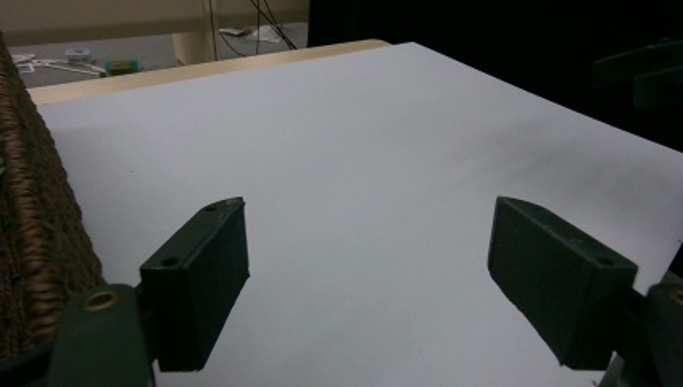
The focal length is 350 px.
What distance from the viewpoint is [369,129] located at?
409 mm

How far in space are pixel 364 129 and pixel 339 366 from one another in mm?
274

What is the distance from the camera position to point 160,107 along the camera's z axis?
1.281 ft

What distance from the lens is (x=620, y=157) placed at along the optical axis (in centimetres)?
42.9

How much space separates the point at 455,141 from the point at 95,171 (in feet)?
1.198

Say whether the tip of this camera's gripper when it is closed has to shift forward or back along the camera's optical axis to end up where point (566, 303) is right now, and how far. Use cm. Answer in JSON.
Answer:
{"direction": "back", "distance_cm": 4.1}

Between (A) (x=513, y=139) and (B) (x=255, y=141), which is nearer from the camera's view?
(B) (x=255, y=141)

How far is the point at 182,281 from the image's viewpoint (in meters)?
0.066

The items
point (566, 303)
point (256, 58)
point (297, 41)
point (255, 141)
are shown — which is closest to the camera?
point (566, 303)

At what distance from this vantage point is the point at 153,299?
6.6cm

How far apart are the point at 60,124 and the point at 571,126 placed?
0.612 m

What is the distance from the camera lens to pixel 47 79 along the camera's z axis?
5.682 feet

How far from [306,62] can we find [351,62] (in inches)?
3.00

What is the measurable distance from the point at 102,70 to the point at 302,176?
82.27 inches

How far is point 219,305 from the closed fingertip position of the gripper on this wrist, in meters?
0.054

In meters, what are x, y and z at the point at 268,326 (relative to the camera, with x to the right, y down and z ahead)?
(-0.044, 0.080, 0.210)

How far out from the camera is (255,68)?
556 mm

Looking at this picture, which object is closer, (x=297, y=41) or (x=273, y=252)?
(x=273, y=252)

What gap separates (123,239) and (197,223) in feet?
0.670

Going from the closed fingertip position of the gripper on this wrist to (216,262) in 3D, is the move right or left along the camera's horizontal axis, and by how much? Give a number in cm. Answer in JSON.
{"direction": "left", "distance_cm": 3.8}

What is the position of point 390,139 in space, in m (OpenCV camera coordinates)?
(0.056, -0.062, 0.398)

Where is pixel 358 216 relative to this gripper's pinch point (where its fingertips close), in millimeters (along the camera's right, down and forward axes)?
(5, 12, 181)

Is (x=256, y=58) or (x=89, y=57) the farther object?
(x=89, y=57)

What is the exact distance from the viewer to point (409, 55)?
0.634 m

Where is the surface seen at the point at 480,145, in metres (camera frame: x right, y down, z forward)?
(0.164, -0.056, 0.411)

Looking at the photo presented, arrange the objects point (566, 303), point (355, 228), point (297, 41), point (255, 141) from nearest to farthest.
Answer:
point (566, 303), point (355, 228), point (255, 141), point (297, 41)

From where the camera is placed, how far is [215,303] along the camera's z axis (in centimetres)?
7.7
